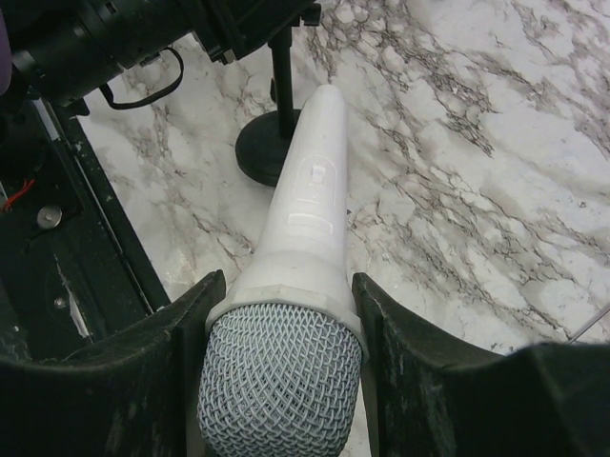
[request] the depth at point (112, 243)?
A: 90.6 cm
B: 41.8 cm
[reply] B
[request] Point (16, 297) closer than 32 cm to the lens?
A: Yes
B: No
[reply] B
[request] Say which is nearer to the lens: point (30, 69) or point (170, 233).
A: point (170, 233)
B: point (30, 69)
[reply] B
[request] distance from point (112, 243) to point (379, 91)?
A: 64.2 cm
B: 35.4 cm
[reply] B
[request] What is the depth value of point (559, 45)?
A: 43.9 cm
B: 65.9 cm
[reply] A
